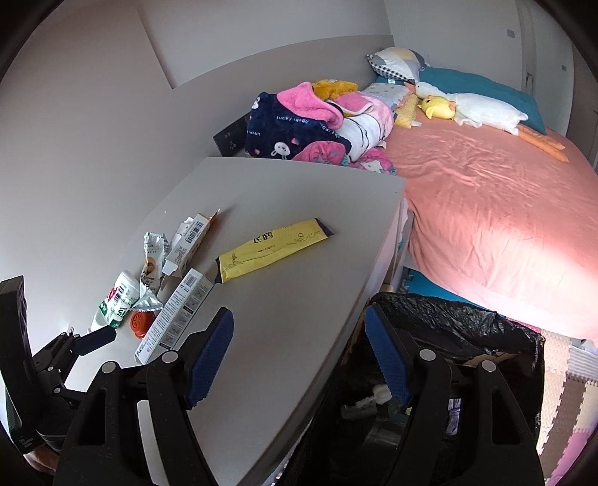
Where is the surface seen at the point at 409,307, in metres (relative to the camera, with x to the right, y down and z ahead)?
(0.156, 0.079, 0.293)

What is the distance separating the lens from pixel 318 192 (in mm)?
336

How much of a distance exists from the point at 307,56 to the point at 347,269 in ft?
3.110

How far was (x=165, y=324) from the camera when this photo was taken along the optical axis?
227mm

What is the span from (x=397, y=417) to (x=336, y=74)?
135.9 centimetres

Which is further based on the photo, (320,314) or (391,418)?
(391,418)

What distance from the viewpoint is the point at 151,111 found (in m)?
0.364

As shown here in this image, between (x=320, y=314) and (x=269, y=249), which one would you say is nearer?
(x=320, y=314)

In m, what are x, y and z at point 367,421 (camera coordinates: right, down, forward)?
(0.132, 0.329, 0.342)

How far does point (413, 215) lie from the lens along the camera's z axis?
671 mm

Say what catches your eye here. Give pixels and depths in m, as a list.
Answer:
- black-lined trash bin (467,325): 0.256 m
- bed (486,194): 0.593 m

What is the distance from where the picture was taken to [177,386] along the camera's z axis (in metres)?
0.062

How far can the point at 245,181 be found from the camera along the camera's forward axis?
407 mm

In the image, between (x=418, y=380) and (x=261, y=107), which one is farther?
(x=261, y=107)

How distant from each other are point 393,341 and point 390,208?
23.7 cm

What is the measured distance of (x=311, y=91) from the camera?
45.1 cm

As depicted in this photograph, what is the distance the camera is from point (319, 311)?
22.6cm

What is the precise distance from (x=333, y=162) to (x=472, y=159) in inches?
28.11
